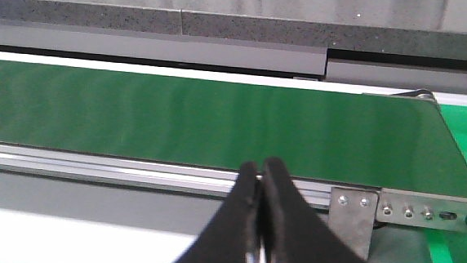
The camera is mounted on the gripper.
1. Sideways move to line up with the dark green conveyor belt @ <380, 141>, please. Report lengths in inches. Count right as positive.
+4.0
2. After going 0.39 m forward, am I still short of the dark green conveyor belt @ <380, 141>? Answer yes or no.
no
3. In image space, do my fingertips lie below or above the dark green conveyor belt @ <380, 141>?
below
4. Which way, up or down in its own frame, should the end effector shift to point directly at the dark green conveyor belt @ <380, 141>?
down
